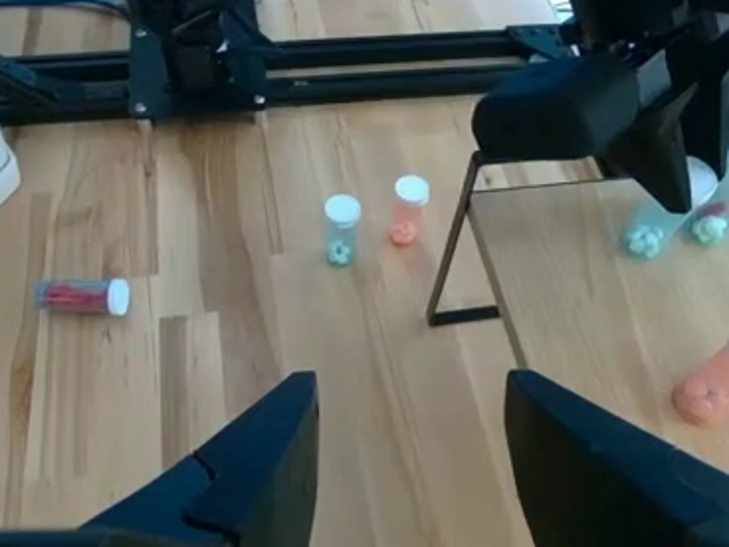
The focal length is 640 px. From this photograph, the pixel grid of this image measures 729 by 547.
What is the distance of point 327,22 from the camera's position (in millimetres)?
694

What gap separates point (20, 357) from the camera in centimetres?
45.5

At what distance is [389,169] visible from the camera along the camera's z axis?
23.06 inches

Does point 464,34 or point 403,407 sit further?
point 464,34

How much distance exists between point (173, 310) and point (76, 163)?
0.179 m

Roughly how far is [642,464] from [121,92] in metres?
0.605

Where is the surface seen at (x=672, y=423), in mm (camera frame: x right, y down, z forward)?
(150, 73, 310)

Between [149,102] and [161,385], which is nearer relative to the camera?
[161,385]

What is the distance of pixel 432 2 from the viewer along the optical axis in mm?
731

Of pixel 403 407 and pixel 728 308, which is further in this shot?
pixel 403 407

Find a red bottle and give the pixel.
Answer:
(84, 298)

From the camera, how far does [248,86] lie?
590 millimetres

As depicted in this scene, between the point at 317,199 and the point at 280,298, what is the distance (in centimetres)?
10.5

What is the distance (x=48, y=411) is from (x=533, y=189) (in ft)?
1.161

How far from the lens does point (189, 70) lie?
573 millimetres

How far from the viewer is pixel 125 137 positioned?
1.906 ft

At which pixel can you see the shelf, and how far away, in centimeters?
[646, 326], 33.9 centimeters

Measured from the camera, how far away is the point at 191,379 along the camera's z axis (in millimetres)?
457

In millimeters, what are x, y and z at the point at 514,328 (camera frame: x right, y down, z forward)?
(78, 28, 334)
